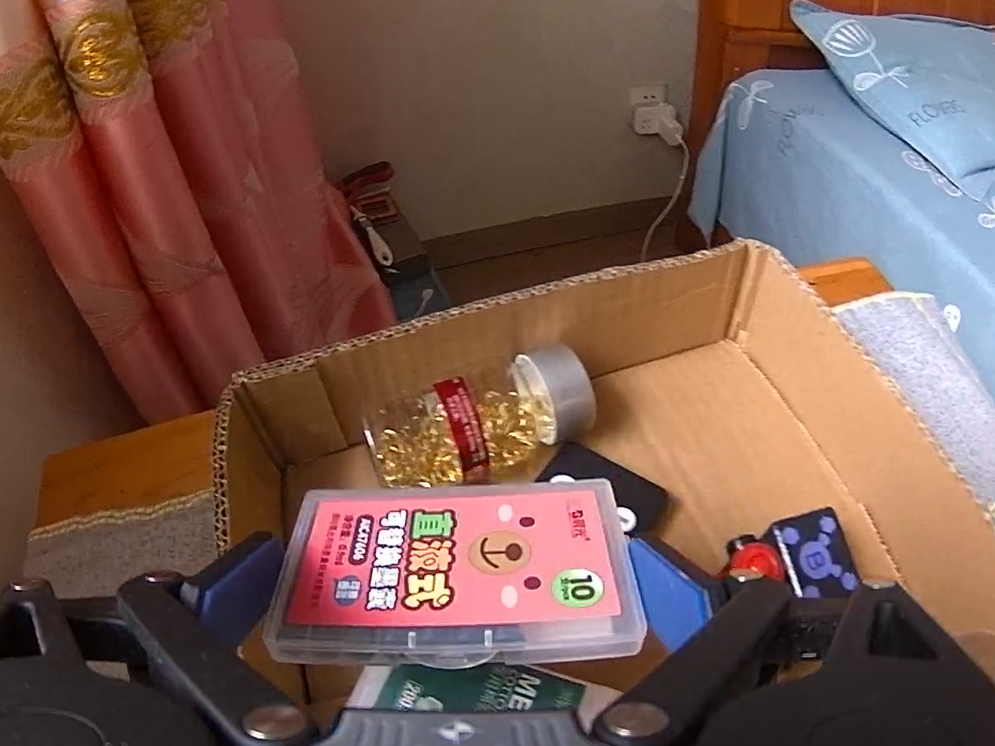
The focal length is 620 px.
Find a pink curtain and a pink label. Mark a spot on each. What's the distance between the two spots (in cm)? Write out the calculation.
Pink curtain: at (133, 172), depth ≈ 31.8 cm
Pink label: at (463, 551), depth ≈ 14.7 cm
Gap across the image ≈ 26.3 cm
Depth gap = 31.8 - 14.7 = 17.1 cm
Straight-line distance = √(gap across the image² + depth gap²) = √(26.3² + 17.1²) = 31.4 cm
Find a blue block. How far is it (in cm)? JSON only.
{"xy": [814, 555], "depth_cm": 18.4}
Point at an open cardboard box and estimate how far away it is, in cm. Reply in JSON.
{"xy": [711, 304], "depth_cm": 28.0}
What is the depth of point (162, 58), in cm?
34.3
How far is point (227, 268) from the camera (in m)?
0.474
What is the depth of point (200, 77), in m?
0.377
